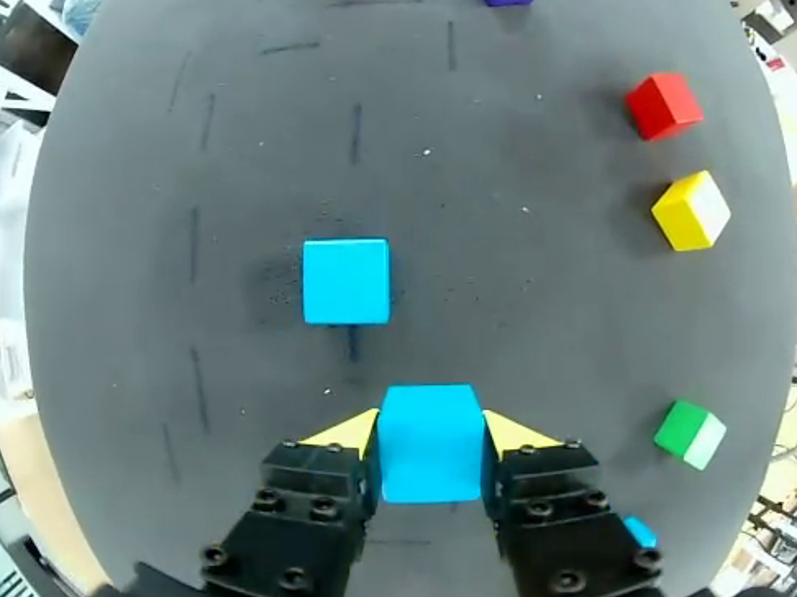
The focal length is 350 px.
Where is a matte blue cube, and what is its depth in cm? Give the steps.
Pixel: (343, 269)
Edge pixels: (304, 283), (389, 281)
Span in the image = sqrt((389 - 304)^2 + (283 - 281)^2) = 85 px
Actual span ≈ 3.1 cm
Depth = focal length * actual span / span in the image = 350 * 3.1 / 85 = 12.8 cm
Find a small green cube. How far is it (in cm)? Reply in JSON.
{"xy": [689, 433], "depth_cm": 13.8}
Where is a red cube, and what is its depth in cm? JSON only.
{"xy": [664, 109], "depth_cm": 13.3}
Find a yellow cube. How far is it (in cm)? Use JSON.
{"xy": [689, 212], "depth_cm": 13.4}
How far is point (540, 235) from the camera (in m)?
0.155
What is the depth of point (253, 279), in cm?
14.5
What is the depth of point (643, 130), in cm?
15.8
